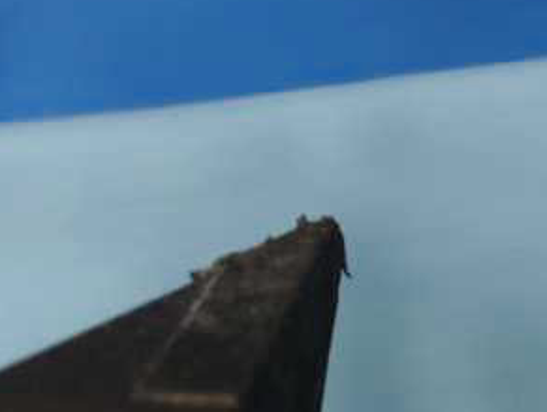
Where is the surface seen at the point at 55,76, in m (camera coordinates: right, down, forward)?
(-0.072, -0.043, 0.413)

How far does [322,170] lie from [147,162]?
0.053 meters

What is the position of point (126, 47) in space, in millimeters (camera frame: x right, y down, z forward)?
(-49, -53, 417)

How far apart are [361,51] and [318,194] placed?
0.209ft

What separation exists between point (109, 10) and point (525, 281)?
0.178 m

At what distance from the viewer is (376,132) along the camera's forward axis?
381 mm

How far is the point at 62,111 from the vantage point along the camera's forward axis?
15.88 inches

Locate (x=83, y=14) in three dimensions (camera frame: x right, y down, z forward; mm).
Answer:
(-66, -66, 429)

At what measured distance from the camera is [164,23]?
1.385 ft

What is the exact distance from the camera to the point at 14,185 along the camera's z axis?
37.2 cm

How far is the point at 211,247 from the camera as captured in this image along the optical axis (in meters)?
0.355

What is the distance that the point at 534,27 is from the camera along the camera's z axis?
40.2 centimetres

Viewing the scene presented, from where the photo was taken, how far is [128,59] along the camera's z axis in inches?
16.30

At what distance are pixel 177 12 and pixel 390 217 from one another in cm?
11.6

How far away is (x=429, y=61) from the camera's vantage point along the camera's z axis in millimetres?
399

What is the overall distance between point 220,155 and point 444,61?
83 mm

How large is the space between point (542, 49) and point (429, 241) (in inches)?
3.36

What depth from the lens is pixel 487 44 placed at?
0.401m
